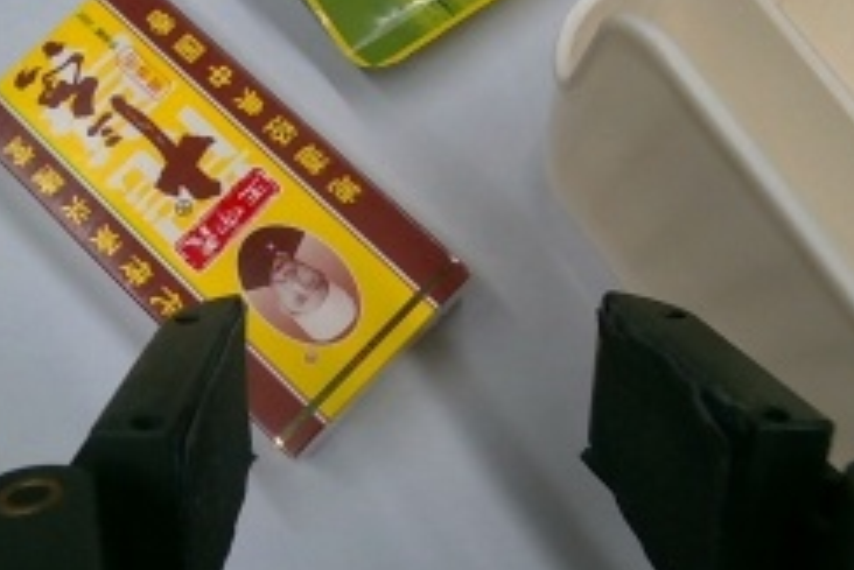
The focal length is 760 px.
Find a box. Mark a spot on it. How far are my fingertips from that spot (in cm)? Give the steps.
Where the fingertips would meet: at (416, 356), depth ≈ 11.2 cm
Box: at (201, 187), depth ≈ 18.2 cm
Forward = object depth - fingertip depth = 18.2 - 11.2 = 7.0 cm
Right of the fingertips ≈ -4.6 cm
Down from the fingertips ≈ -3.5 cm
Total distance = √(forward² + right² + down²) = √(7.0² + (-4.6)² + (-3.5)²) = 9.1 cm
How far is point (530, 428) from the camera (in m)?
0.190
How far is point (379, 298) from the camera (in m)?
0.174
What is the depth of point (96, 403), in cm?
19.7
